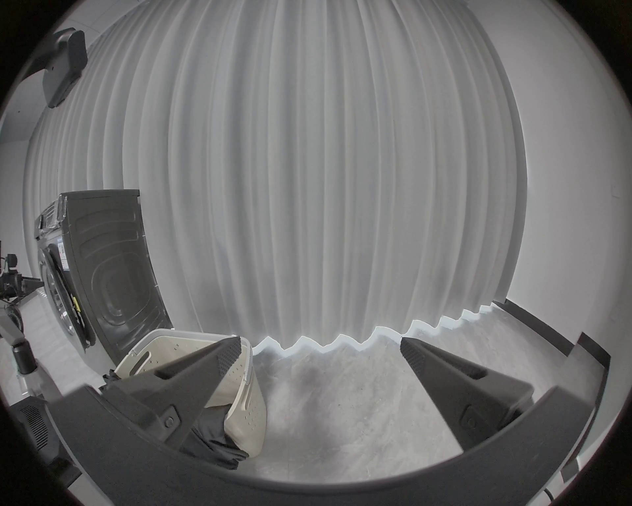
**Camera distance of pixel (x=277, y=317)? A rough figure will do. Don't use digits.**
seventy-five centimetres

**Check: pixel (x=305, y=393) nearer than 100 centimetres to camera?**
yes

**Depth of pixel (x=442, y=341) from the viewer? A rough figure will do. Don't use digits.**
seventy-seven centimetres

